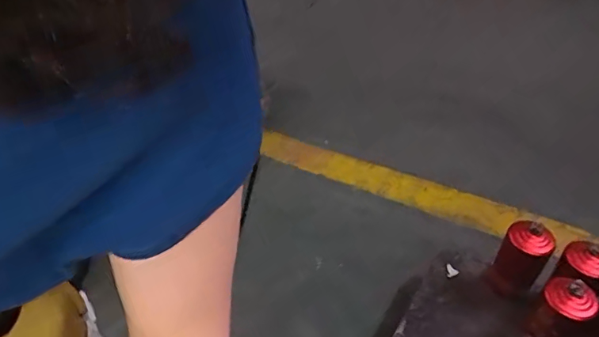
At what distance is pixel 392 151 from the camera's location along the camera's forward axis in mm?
1507

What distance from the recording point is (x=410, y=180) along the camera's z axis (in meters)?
1.41

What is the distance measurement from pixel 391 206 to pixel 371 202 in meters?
0.06

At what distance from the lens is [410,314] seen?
978 mm

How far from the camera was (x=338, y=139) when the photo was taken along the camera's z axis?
5.037 ft

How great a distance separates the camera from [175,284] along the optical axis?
0.28m

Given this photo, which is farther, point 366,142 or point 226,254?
point 366,142

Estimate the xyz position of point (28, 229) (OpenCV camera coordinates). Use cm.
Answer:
(-10.8, 2.4, 18.9)

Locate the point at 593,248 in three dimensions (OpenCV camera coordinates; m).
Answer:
(0.525, 0.142, 0.847)

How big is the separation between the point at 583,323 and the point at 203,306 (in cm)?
72.7

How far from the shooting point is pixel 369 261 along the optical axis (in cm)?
120.7

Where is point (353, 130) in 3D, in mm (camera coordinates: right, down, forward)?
(172, -119, 1499)

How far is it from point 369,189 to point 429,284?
42.2 centimetres

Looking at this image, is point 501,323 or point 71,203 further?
point 501,323

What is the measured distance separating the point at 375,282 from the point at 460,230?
0.27m

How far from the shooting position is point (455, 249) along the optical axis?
1133 mm

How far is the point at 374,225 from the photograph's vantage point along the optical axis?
1.30 meters

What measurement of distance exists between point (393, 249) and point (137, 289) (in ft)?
3.25

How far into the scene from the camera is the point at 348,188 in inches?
54.94

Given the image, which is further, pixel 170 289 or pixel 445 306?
pixel 445 306

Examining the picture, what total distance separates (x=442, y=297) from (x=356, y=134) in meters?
0.64

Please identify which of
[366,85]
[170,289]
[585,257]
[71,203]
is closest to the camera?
[71,203]

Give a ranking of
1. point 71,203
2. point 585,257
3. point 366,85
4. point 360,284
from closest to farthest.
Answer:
point 71,203
point 585,257
point 360,284
point 366,85
